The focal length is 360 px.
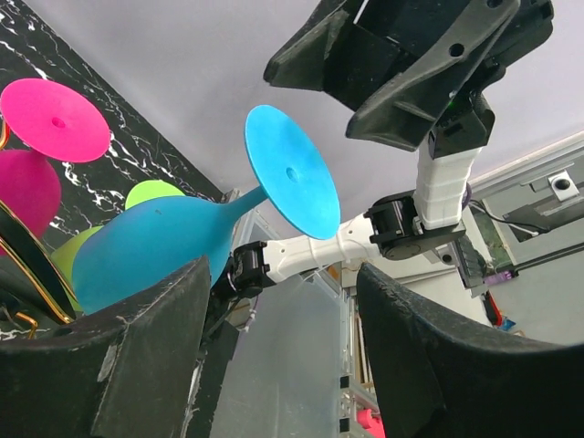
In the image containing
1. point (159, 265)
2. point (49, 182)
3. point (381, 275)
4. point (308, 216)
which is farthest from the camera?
point (49, 182)

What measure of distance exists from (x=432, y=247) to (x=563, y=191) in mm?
408

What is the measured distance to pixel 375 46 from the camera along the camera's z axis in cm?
24.2

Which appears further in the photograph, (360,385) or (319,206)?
(360,385)

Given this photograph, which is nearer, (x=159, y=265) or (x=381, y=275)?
(x=381, y=275)

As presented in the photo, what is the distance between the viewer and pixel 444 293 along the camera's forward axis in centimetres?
260.4

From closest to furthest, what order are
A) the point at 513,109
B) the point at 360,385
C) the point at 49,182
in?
the point at 49,182, the point at 513,109, the point at 360,385

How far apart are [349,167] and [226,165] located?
0.291 meters

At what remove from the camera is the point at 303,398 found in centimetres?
79.0

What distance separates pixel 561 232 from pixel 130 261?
3.270 m

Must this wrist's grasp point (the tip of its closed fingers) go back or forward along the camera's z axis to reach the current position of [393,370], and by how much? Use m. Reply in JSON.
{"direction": "back", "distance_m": 0.055}

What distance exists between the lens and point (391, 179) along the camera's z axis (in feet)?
2.778

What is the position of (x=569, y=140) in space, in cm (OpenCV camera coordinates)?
(57.3, -16.2, 71.1)

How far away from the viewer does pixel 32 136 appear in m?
0.249

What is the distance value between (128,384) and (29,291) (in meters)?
0.200

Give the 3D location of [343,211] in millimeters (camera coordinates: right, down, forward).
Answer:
(151, -27, 930)

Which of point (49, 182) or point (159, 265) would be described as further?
point (49, 182)

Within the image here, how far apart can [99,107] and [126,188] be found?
6.74 inches

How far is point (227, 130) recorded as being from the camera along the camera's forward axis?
79.7cm

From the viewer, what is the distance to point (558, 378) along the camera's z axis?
0.042 meters

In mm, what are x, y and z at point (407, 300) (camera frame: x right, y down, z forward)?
(33, 21, 96)

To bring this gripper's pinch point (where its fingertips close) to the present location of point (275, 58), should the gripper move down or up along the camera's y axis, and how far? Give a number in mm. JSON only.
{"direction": "up", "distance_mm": 110}

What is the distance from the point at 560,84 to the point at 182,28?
2.334ft

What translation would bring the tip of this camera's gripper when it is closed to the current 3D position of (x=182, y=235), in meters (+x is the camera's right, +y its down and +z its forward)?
(-0.056, -0.011, 0.053)

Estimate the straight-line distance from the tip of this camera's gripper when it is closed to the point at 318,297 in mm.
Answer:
914

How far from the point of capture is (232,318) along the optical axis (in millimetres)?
715

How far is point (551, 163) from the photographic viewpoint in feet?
2.403
